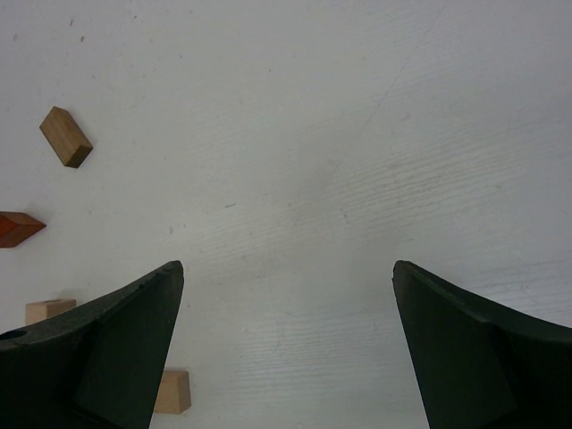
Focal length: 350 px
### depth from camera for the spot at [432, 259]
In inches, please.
9.0 inches.

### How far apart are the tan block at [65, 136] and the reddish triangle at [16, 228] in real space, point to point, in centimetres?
10.4 centimetres.

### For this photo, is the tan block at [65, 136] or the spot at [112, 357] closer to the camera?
The spot at [112, 357].

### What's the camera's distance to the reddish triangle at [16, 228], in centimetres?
34.4 centimetres.

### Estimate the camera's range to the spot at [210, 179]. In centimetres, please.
29.3 centimetres.

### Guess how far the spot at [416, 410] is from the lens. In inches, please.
8.9 inches.

